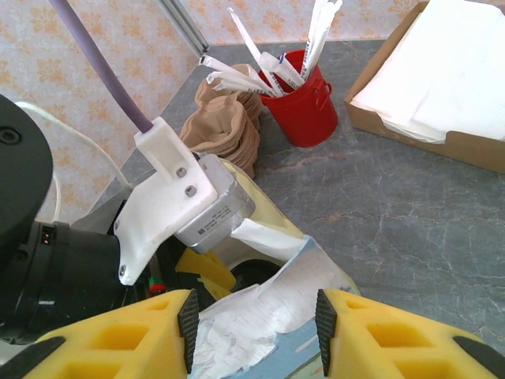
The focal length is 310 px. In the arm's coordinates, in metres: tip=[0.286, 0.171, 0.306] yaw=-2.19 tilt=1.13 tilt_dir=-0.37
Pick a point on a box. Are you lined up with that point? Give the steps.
Box: at (481, 151)
Spot straight below the gripper: (391, 372)
Offset right in the picture ≈ 0.148 m
Offset up in the picture ≈ 0.201 m
Picture right, in the arm's axes = (cos(yaw), sin(yaw)) = (cos(-2.19), sin(-2.19)) = (-0.580, -0.814)
Picture up, in the arm's axes = (-sin(yaw), cos(yaw)) = (0.814, -0.580)
Move = offset right · picture right + offset up · picture up = 0.148 · (-0.580, -0.814) + 0.201 · (0.814, -0.580) = (0.078, -0.237) m
Target = tip + move = (0.286, 0.171) + (0.078, -0.237) = (0.364, -0.066) m
Distance to move = √(0.078² + (-0.237)²) = 0.250 m
Lined up (within 0.02 m)? 0.250 ≥ 0.02, so no
